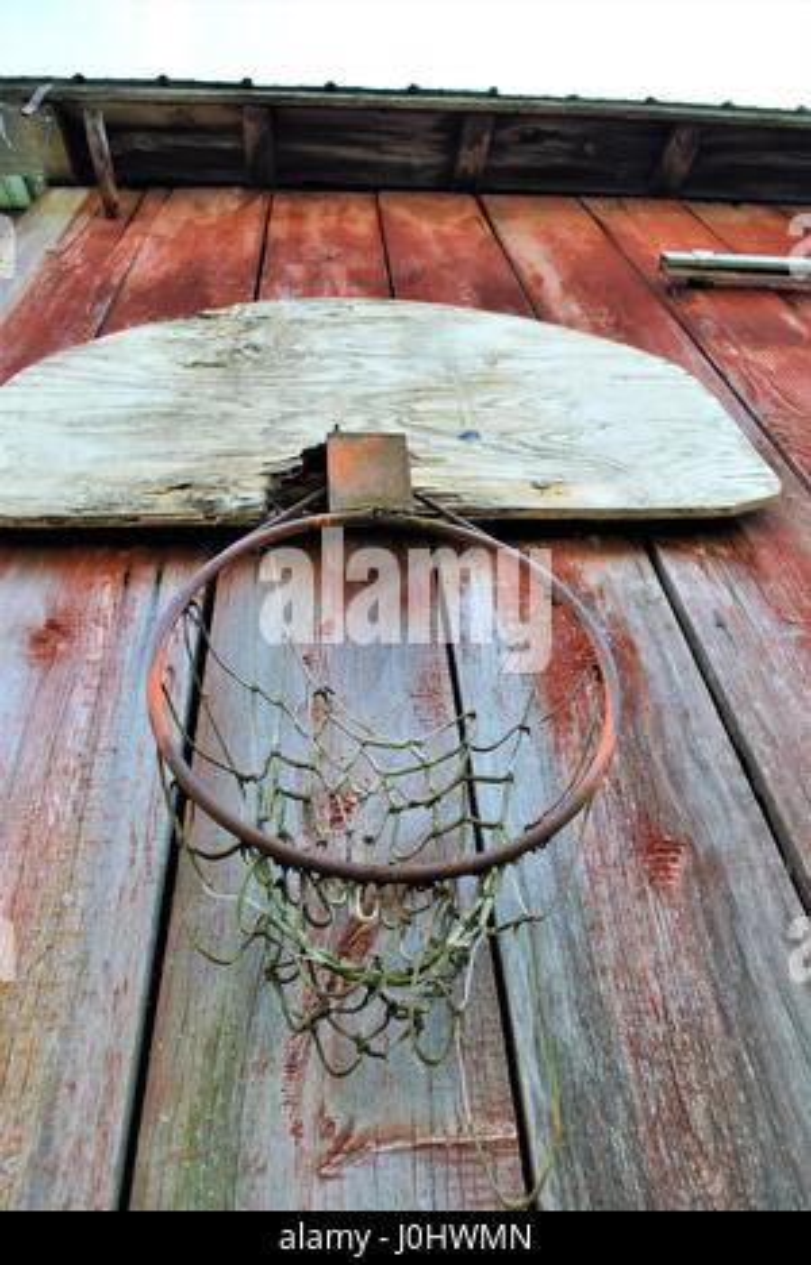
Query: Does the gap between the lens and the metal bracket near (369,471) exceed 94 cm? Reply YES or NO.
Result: YES
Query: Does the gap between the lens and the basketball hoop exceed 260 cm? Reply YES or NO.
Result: NO
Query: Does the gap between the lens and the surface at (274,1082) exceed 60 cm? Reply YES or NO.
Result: YES
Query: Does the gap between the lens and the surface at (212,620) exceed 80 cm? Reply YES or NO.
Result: YES
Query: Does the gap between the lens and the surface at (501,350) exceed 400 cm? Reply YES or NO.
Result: NO
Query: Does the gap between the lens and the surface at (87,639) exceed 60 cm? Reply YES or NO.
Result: YES
